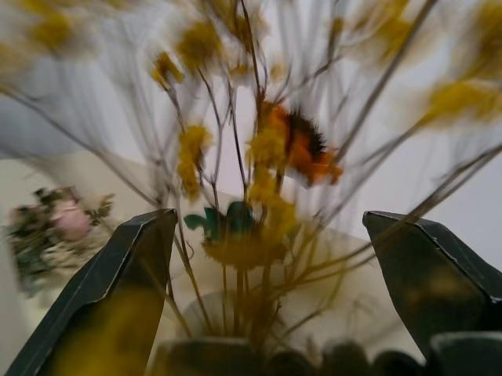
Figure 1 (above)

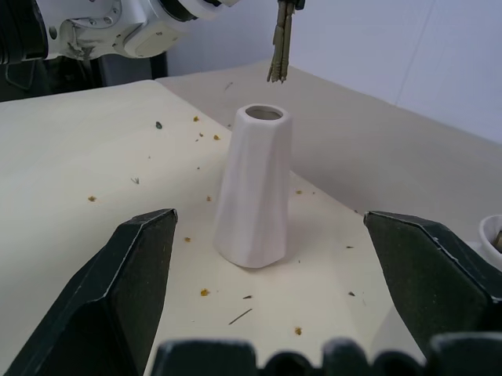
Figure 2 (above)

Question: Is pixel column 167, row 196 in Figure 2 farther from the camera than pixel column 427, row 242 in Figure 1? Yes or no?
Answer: yes

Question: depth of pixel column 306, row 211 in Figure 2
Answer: 15.1 inches

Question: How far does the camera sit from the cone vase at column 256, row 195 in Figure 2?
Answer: 10.2 inches

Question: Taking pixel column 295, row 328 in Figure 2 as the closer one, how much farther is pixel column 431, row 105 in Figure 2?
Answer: 14.6 inches

